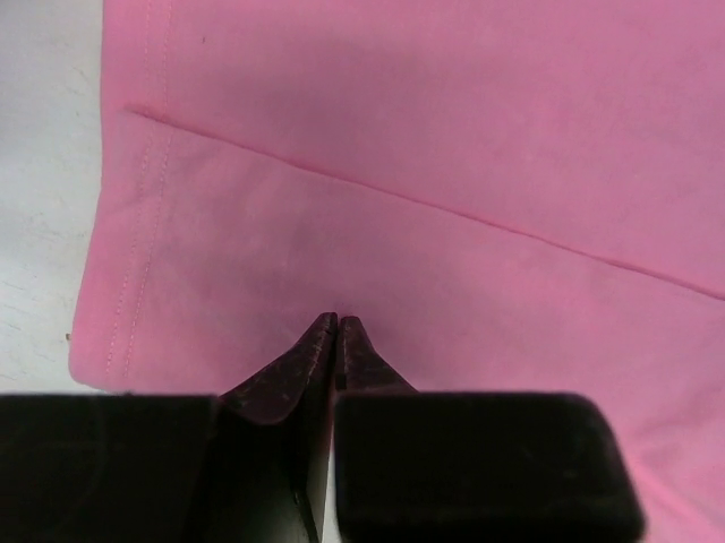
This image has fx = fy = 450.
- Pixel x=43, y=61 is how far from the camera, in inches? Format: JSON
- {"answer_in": 5.8}
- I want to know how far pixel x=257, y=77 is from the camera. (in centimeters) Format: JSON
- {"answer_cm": 13.7}
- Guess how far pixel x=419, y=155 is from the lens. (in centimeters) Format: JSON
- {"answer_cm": 13.7}
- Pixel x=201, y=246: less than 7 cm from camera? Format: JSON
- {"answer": false}
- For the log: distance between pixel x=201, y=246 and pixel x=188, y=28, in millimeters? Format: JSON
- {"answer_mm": 68}
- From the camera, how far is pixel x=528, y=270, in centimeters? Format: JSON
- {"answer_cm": 14.2}
